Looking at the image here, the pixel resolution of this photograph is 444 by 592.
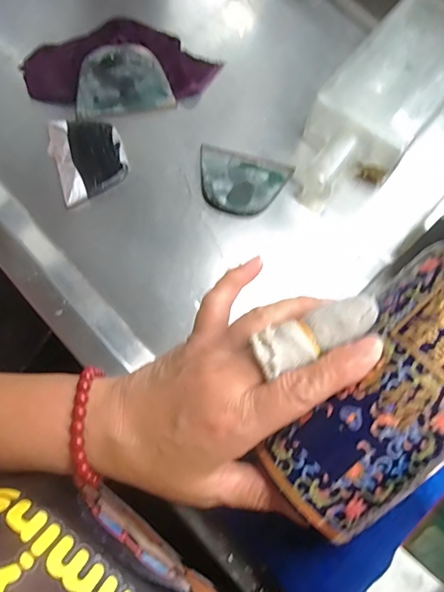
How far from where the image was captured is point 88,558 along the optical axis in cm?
20.7

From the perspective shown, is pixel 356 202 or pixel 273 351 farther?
pixel 356 202

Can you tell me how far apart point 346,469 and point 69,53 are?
425 mm

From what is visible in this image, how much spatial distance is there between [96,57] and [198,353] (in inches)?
11.86

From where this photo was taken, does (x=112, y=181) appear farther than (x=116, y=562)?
Yes

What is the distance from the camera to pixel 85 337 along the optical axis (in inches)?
13.13

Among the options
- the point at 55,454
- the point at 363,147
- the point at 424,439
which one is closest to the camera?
the point at 424,439

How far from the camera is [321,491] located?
0.688 ft

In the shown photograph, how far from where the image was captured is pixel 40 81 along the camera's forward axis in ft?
1.347

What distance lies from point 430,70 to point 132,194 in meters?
0.278

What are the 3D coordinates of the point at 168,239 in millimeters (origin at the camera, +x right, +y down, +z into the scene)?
(-46, -48, 371)

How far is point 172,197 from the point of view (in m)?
0.383

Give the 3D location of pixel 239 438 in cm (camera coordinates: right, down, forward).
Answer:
(0.8, 6.8, 21.0)

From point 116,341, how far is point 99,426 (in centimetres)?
11.0

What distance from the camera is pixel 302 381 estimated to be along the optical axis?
8.31 inches

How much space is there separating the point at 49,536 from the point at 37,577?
18 mm

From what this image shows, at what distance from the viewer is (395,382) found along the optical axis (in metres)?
0.208

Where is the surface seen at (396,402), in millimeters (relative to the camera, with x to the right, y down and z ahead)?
(82, 50, 205)

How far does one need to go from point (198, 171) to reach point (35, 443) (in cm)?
25.5

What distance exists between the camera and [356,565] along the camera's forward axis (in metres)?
0.254

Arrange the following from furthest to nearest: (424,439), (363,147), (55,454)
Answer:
(363,147) → (55,454) → (424,439)

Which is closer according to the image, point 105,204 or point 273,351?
point 273,351

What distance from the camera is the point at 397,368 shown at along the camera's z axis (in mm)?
209
